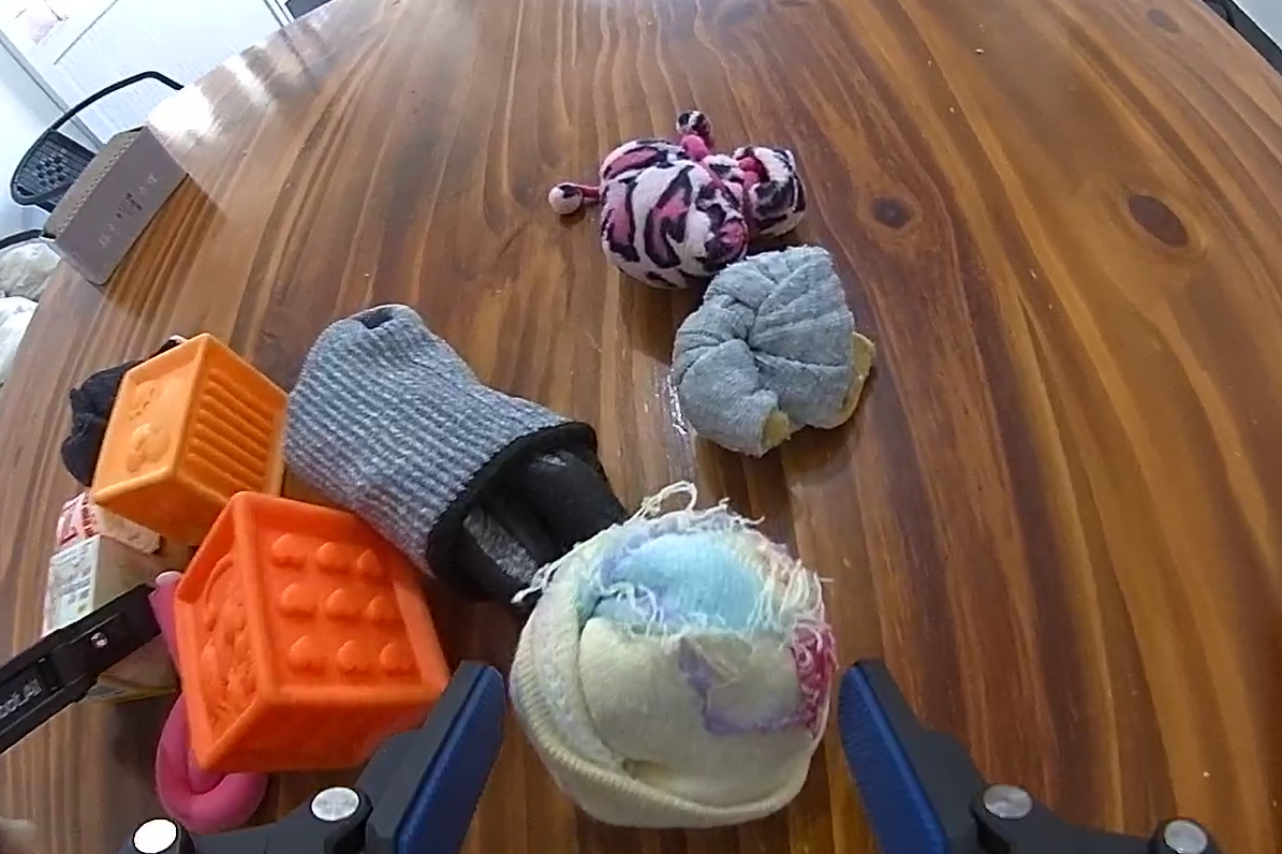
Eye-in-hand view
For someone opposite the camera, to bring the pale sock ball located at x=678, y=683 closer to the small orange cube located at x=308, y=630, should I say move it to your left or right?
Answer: right
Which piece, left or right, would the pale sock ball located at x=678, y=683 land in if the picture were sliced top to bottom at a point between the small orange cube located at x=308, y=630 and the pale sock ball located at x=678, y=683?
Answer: right
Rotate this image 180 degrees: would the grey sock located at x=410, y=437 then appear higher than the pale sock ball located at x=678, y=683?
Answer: no
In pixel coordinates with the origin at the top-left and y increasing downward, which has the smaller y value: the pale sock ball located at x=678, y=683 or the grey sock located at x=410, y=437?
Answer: the grey sock
